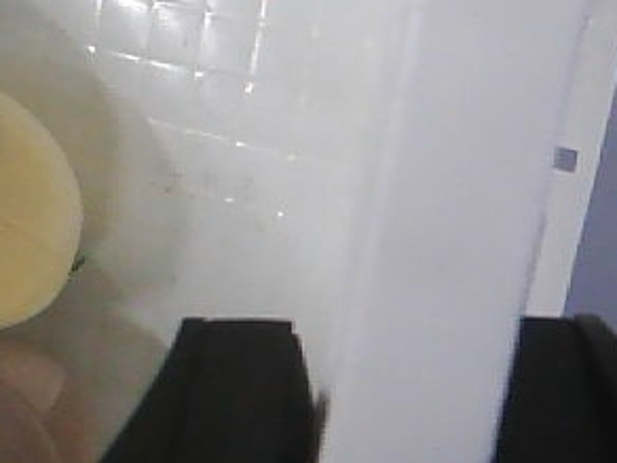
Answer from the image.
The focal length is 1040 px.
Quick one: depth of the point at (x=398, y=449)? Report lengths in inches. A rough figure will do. 3 in
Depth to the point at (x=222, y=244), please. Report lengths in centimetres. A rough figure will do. 35 cm
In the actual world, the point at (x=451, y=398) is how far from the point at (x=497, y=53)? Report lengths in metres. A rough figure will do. 0.03 m
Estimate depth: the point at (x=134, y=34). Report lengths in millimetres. 342 mm
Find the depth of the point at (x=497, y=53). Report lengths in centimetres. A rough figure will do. 8 cm
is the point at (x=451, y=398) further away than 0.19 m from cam no
